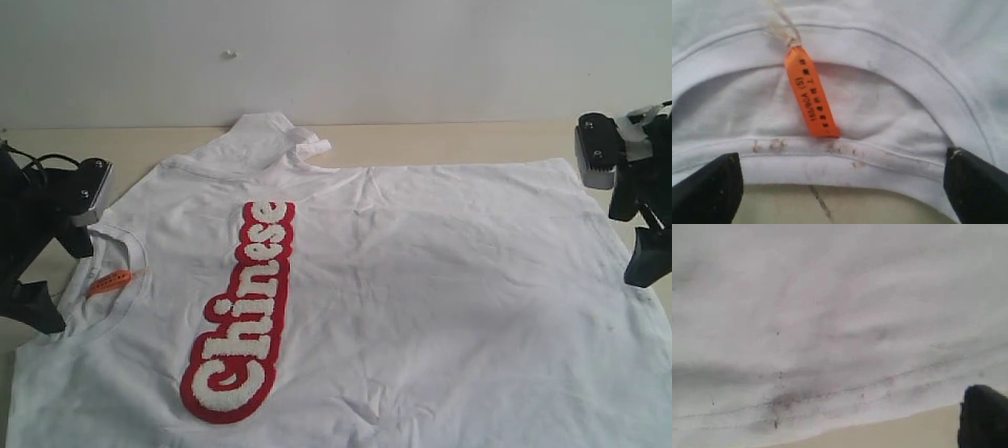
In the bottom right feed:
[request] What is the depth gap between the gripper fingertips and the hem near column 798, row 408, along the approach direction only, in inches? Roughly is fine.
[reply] 2 inches.
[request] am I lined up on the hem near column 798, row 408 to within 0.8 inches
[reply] No.
